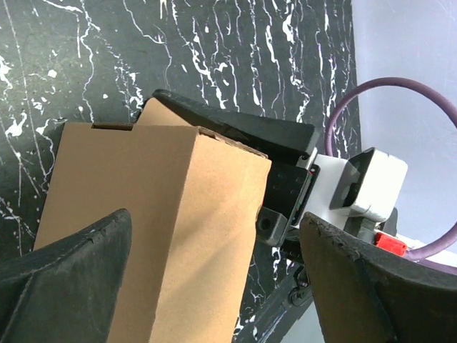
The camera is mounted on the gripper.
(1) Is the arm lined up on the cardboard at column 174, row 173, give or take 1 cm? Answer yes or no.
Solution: no
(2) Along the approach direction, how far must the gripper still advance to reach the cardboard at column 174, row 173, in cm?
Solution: 1.8
